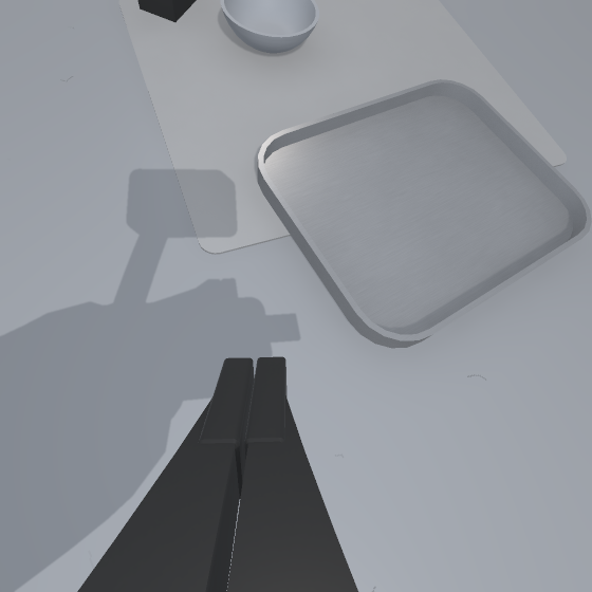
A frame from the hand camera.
[INFO] 3D dist the bowl seen at (x=272, y=22) to the tray seen at (x=418, y=207): 22 cm.
[INFO] lens-to-pixel (x=458, y=499) distance: 19 cm.
[INFO] the bowl seen at (x=272, y=22) depth estimate: 32 cm.
[INFO] depth at the tray seen at (x=418, y=207): 26 cm.
[INFO] pixel (x=320, y=367) distance from lens: 20 cm.
